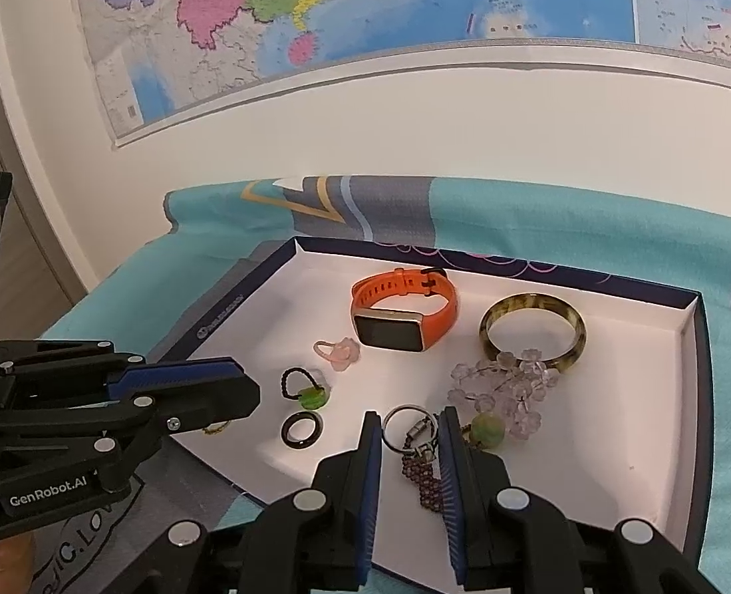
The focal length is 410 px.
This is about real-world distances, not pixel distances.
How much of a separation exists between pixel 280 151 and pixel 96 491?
391 millimetres

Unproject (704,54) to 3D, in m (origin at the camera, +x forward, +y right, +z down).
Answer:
(0.157, 0.209, -0.163)

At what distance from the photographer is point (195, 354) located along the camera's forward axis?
0.261m

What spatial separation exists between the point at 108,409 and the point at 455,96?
299 millimetres

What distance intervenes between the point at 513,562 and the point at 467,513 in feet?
0.049

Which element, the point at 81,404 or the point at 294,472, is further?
the point at 294,472

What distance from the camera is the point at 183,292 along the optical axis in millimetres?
374

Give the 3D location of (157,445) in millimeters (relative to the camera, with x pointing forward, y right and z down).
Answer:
(124, -75, 50)

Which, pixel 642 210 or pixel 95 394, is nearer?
pixel 95 394

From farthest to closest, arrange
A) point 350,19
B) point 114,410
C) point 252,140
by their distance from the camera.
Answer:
point 252,140 → point 350,19 → point 114,410

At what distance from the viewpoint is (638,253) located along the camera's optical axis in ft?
0.803

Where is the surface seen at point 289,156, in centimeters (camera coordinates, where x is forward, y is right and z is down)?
(41.5, -8.3, -15.0)

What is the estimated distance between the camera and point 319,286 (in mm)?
313

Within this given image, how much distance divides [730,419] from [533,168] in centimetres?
22.4

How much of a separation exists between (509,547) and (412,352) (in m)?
0.171

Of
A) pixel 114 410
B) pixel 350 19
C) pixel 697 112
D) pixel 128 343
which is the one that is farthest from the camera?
pixel 128 343

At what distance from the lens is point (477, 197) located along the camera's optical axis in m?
0.305

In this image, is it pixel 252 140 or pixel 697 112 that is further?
pixel 252 140

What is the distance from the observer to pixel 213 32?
1.178 ft

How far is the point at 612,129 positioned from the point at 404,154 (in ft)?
0.576

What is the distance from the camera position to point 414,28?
26.3 cm

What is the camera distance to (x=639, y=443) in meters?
0.149

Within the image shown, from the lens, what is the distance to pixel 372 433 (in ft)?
0.347
